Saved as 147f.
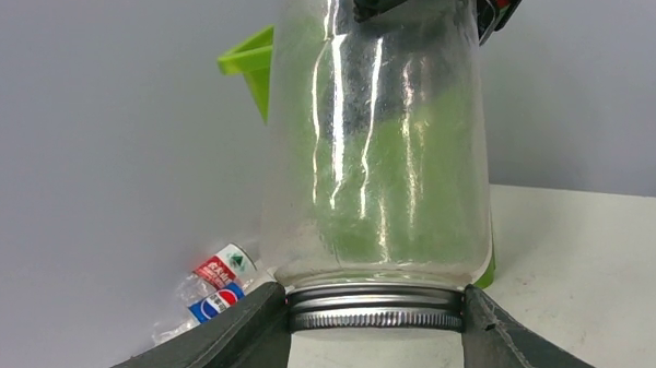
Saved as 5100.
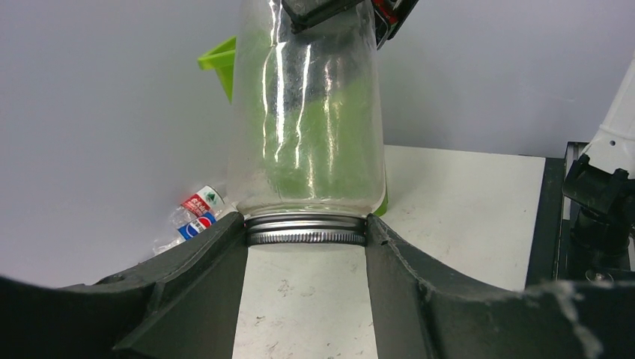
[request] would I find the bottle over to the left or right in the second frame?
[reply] left
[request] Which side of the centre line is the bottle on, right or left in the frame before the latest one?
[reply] left
